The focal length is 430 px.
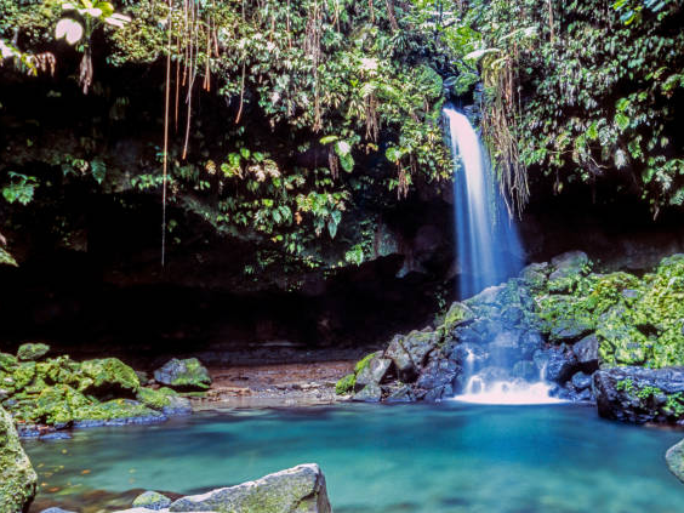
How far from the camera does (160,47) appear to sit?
299 inches

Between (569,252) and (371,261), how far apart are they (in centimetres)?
572

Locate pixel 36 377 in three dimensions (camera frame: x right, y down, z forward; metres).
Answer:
(-4.84, 1.93, 6.75)

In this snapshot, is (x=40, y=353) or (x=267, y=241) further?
(x=267, y=241)

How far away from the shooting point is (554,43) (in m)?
9.90

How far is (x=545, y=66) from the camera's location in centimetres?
1003

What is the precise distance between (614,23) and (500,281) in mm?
7277

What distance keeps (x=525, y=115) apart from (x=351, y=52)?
14.8ft

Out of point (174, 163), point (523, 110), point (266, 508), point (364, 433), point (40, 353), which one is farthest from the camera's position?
point (523, 110)

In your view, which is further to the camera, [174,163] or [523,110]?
[523,110]

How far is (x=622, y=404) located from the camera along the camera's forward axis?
5.82 metres

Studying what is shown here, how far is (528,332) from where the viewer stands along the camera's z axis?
359 inches

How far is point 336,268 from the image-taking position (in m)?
11.2

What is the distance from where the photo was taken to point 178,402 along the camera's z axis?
7.68 meters

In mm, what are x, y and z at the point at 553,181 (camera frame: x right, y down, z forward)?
(5471, -1943, 11111)

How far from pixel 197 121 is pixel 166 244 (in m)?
3.04

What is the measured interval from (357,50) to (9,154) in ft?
24.8

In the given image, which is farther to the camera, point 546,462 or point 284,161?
point 284,161

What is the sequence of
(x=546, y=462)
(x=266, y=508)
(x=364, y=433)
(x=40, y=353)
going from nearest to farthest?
(x=266, y=508)
(x=546, y=462)
(x=364, y=433)
(x=40, y=353)

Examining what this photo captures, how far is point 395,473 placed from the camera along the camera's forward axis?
4.30 meters

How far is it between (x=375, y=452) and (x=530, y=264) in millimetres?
9177

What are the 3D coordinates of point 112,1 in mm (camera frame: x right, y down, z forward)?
(-4015, -4446, 7435)

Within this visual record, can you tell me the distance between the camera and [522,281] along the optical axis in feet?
36.7
